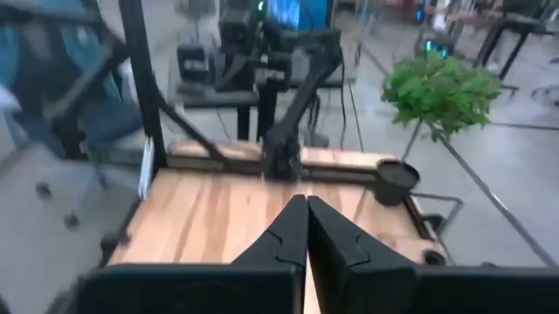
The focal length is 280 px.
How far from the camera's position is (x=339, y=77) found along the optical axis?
1.212m

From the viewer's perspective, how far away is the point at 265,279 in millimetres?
34

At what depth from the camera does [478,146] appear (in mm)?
3008

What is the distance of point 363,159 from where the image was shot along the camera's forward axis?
979mm

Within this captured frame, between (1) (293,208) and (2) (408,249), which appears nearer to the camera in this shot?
(1) (293,208)

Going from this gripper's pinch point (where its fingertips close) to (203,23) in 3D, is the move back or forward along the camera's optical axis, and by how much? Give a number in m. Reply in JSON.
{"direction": "forward", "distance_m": 0.347}

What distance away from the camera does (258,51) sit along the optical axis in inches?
18.43

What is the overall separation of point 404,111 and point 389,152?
221.5cm

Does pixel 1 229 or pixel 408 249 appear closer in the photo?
pixel 408 249

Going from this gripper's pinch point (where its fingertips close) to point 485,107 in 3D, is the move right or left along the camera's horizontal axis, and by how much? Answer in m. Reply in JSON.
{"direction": "right", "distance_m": 0.381}

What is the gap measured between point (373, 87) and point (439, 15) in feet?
7.878

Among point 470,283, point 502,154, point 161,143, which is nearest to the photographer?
point 470,283

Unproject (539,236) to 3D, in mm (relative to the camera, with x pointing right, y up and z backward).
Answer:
(1852, -568, -2005)

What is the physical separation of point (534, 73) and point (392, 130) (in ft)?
12.474

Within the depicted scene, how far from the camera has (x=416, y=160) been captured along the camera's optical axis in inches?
105.07

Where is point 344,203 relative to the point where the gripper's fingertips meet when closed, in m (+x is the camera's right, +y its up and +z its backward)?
(0.173, -0.113, -0.699)

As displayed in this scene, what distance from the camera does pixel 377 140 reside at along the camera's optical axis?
2867mm

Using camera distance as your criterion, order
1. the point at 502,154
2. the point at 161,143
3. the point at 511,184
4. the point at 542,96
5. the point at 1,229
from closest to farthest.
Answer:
the point at 161,143, the point at 1,229, the point at 511,184, the point at 502,154, the point at 542,96

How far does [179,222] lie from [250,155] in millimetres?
320

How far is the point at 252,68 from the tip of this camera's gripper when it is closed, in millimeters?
398

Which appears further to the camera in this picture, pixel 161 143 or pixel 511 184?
pixel 511 184

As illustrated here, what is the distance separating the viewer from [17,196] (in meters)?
1.765

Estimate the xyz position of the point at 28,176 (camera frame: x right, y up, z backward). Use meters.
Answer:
(-1.720, -0.131, -1.914)

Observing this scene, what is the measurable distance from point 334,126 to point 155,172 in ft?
7.923

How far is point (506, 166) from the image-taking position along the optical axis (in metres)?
2.751

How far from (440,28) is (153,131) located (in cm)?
589.6

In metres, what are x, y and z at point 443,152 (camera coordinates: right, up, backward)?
(1.650, 0.053, -2.847)
